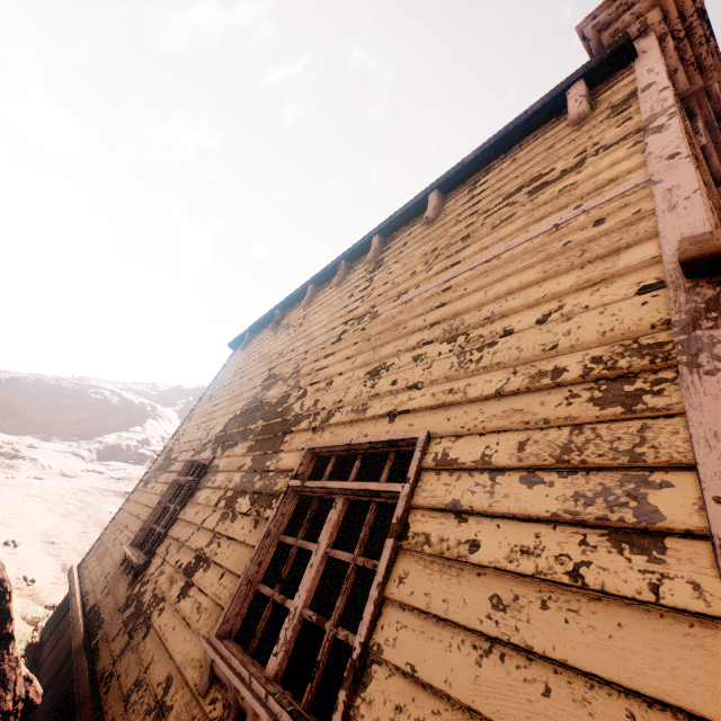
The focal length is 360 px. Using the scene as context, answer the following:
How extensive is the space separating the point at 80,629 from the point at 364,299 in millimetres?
5329

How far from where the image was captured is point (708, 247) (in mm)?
1414

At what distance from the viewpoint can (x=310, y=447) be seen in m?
3.10

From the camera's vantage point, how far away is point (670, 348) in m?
1.43

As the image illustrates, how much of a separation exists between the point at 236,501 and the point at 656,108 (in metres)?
4.72

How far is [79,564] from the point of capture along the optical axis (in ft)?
24.1

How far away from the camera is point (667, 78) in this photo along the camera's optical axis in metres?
2.75

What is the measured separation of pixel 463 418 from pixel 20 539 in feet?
46.7

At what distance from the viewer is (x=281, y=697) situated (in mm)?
1750

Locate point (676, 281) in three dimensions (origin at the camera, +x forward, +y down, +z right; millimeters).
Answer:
(1576, -347, 1382)

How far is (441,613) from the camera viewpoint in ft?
4.70

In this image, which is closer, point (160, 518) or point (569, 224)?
point (569, 224)

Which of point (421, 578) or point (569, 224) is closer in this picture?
point (421, 578)

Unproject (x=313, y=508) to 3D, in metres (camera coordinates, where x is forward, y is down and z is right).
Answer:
(2.67, 1.10, -0.35)

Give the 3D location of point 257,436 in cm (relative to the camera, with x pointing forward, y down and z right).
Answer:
(436, 92, -125)

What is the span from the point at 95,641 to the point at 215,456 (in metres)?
2.28

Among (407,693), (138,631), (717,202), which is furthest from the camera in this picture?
(717,202)

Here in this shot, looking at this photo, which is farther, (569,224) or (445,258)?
(445,258)

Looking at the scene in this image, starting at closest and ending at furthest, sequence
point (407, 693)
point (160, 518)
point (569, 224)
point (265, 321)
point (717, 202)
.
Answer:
point (407, 693) < point (569, 224) < point (717, 202) < point (160, 518) < point (265, 321)

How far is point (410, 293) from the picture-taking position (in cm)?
368

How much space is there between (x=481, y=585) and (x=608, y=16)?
5276 mm

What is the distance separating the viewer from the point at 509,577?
135 cm

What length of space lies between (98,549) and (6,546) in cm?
549
